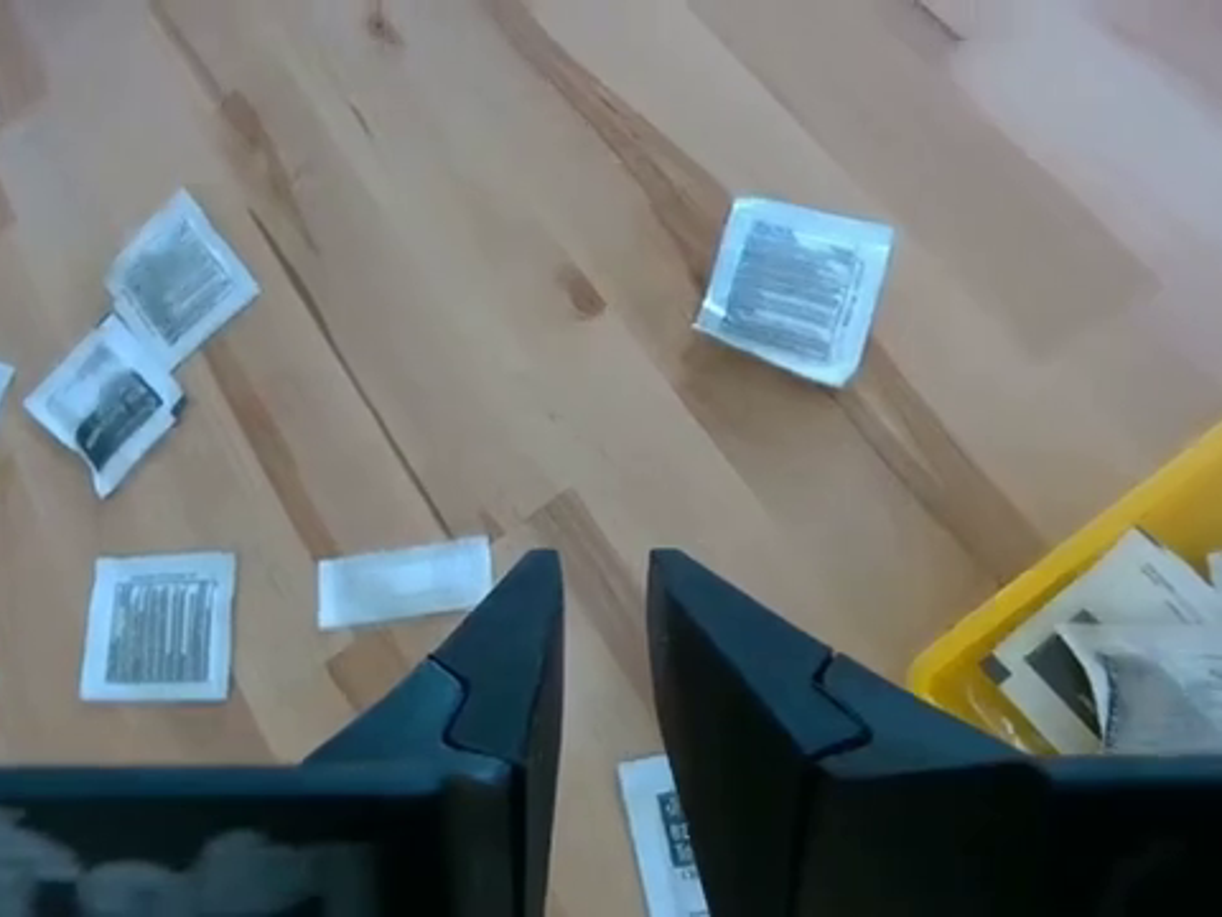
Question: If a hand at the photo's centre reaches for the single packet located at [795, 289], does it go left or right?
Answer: right

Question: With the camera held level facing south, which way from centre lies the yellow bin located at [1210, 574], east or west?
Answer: west

